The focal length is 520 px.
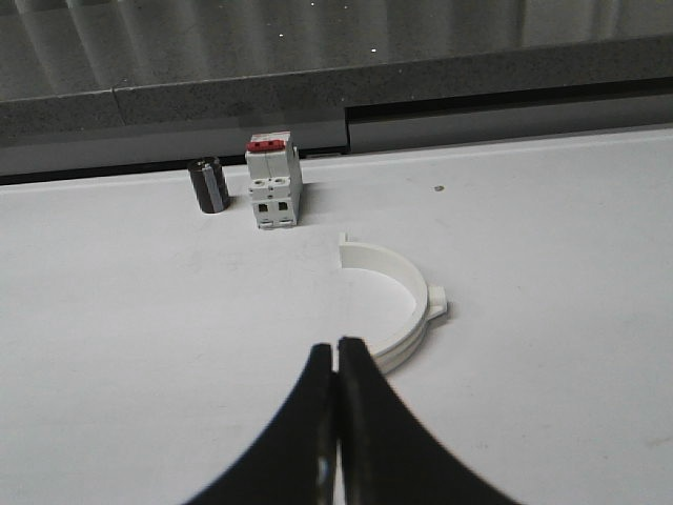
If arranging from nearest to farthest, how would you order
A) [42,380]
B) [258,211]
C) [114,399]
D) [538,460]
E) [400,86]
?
[538,460]
[114,399]
[42,380]
[258,211]
[400,86]

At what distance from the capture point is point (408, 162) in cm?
53.2

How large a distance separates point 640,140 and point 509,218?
0.194 meters

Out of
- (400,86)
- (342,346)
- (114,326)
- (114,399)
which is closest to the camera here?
(342,346)

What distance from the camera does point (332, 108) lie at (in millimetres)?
534

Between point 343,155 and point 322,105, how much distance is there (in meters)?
0.066

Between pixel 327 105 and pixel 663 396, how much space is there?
1.221 ft

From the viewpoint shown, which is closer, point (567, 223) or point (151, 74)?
point (567, 223)

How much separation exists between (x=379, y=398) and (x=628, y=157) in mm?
492

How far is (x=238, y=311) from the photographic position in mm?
371

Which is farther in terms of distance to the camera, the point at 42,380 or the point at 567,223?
the point at 567,223

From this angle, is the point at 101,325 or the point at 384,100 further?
the point at 384,100

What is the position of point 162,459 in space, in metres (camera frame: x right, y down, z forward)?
(-0.091, 0.117, 0.279)

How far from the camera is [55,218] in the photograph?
1.704 feet

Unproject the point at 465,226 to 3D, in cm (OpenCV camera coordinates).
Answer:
(10.9, -1.1, 42.6)

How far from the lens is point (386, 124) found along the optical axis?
1.786 ft

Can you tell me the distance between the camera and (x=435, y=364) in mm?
310

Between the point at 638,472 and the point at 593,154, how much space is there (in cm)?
33.9

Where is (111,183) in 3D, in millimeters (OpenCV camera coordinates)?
(-241, -62, 568)

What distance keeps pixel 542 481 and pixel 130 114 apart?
0.489m

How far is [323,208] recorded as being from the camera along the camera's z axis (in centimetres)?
47.7

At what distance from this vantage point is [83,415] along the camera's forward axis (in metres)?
0.310

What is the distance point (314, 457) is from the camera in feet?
0.236
